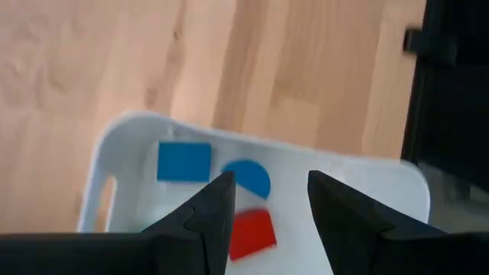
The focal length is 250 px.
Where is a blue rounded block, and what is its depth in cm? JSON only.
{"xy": [250, 176], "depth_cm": 21.8}
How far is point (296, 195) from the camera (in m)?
0.223
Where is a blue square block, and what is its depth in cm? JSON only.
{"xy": [184, 162], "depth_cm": 18.9}
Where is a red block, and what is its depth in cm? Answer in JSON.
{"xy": [252, 234], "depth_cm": 20.0}
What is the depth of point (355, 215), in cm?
6.6
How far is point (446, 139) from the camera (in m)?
0.246
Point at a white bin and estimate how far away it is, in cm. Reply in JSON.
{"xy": [137, 131], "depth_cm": 15.3}
